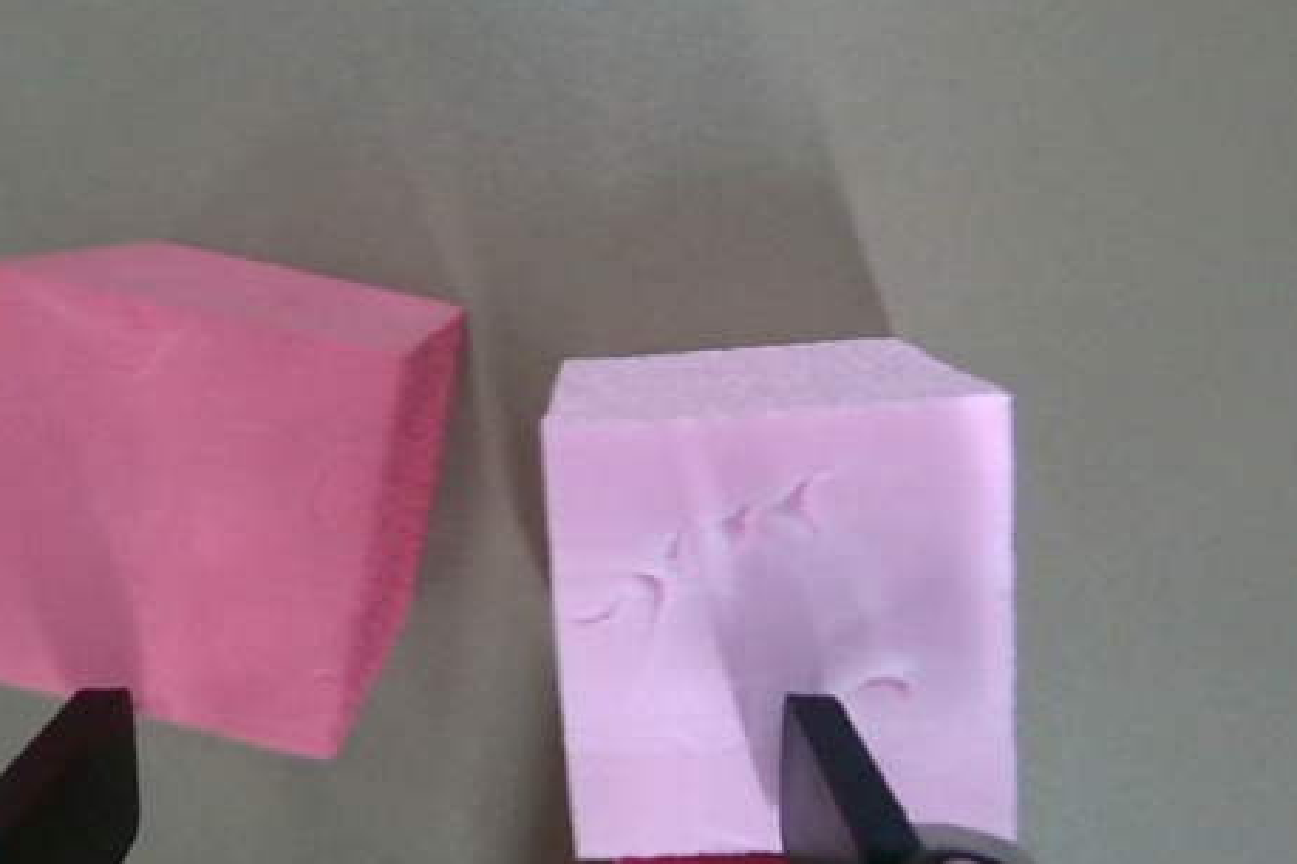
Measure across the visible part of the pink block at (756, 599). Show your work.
Actual size ≈ 5.9 cm
Edges: (556, 612), (1011, 584)
Size in the image = sqrt((1011 - 556)^2 + (612 - 584)^2) = 456 px
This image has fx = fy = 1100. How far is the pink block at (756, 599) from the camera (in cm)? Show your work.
Distance from the camera = focal length * actual size / size in the image = 1100 * 5.9 / 456 = 14.2 cm
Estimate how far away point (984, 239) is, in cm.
19.2
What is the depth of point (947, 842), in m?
0.14
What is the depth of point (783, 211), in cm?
19.4
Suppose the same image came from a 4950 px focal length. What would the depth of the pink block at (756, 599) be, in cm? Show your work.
Distance from the camera = focal length * actual size / size in the image = 4950 * 5.9 / 456 = 64.0 cm
